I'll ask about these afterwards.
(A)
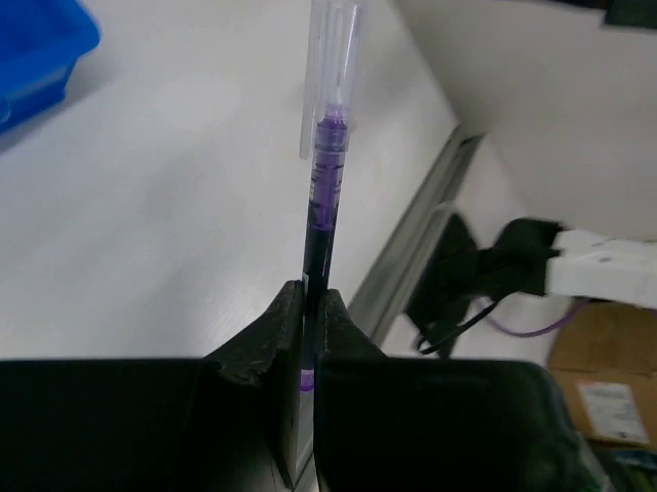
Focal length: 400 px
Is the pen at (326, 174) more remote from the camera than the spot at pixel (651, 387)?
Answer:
no
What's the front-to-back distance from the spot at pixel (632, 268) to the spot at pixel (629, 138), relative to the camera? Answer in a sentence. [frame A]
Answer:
The camera's distance to the spot at pixel (629, 138) is greater than its distance to the spot at pixel (632, 268) by 20.5 centimeters.
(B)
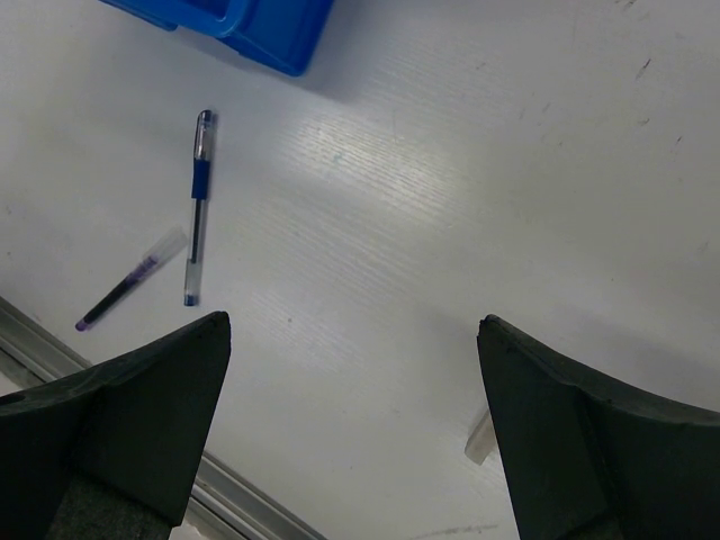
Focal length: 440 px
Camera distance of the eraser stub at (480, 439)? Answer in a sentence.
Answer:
In this image, the depth of the eraser stub at (480, 439) is roughly 27.4 centimeters.
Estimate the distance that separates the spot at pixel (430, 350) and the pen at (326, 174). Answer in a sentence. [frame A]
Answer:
The spot at pixel (430, 350) and the pen at (326, 174) are 43.7 centimeters apart.
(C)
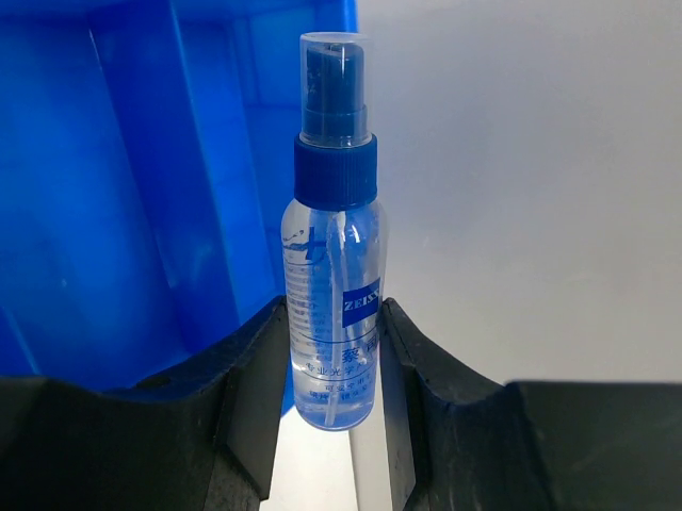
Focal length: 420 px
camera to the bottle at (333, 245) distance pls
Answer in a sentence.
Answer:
From the viewpoint of this photo, the bottle at (333, 245) is 11.3 centimeters away.
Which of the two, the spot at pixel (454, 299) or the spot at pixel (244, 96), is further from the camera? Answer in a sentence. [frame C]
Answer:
When the spot at pixel (454, 299) and the spot at pixel (244, 96) are compared by camera distance, the farther is the spot at pixel (454, 299).
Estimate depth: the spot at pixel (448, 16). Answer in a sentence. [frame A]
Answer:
The z-distance from the camera to the spot at pixel (448, 16) is 59.6 centimeters.
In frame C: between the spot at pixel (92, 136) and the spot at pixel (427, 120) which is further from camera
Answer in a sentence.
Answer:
Of the spot at pixel (92, 136) and the spot at pixel (427, 120), the one farther from the camera is the spot at pixel (427, 120).
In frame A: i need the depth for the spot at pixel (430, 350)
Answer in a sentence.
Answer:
The spot at pixel (430, 350) is at a depth of 50.8 centimeters.
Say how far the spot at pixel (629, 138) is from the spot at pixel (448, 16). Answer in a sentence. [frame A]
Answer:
Measured in 3D, the distance from the spot at pixel (629, 138) to the spot at pixel (448, 16) is 32.3 centimeters.
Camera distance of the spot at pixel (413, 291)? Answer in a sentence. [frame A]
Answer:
The range from the camera to the spot at pixel (413, 291) is 50.4 centimeters.
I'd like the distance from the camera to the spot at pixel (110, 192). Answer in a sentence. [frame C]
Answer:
As far as I can tell, the spot at pixel (110, 192) is 19.4 centimeters from the camera.
